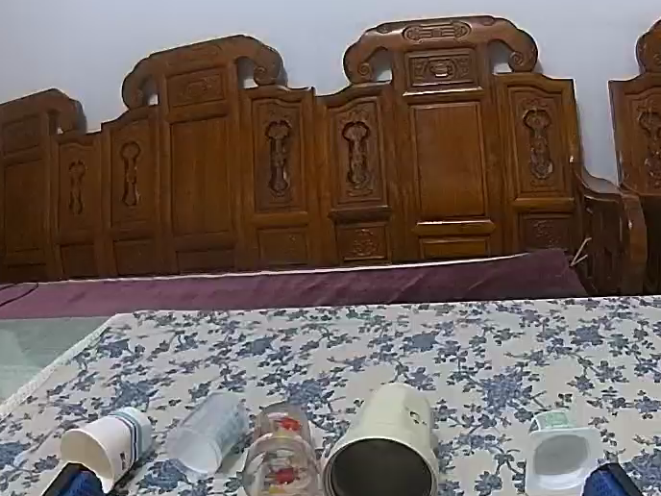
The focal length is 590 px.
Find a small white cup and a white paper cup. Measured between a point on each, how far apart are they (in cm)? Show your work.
Small white cup: at (214, 429), depth ≈ 55.7 cm
White paper cup: at (108, 446), depth ≈ 52.4 cm
Gap in the image plane ≈ 10.1 cm
Depth gap = 55.7 − 52.4 = 3.3 cm
Distance = √(gap in the image plane² + depth gap²) = √(10.1² + 3.3²) = 10.6 cm
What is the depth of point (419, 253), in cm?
155.6
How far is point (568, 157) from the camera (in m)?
1.446
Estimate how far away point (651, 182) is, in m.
1.408
